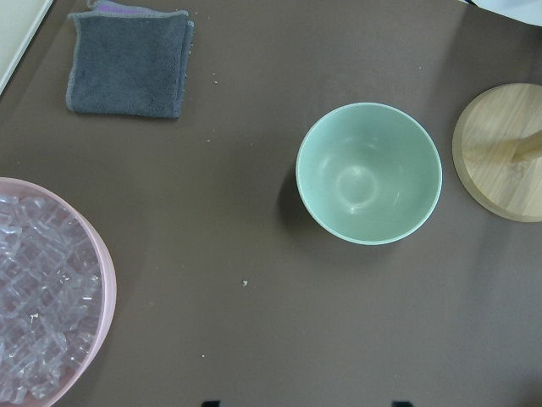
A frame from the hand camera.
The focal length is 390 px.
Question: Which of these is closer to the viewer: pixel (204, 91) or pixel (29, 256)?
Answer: Pixel (29, 256).

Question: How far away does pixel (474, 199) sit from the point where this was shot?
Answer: 41cm.

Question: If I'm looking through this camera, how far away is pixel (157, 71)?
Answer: 42cm.

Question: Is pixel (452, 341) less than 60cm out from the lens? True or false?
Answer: True.

